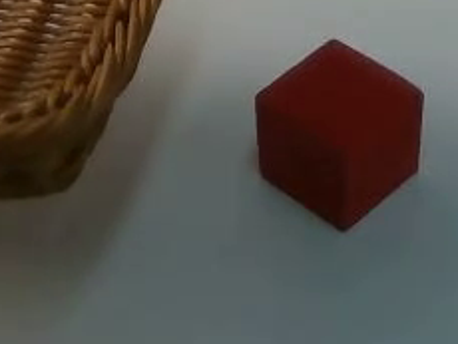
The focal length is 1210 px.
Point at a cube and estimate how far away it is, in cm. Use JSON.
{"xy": [337, 130], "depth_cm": 47.9}
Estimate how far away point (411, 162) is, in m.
0.52
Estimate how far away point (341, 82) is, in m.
0.50
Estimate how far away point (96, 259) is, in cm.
50.2
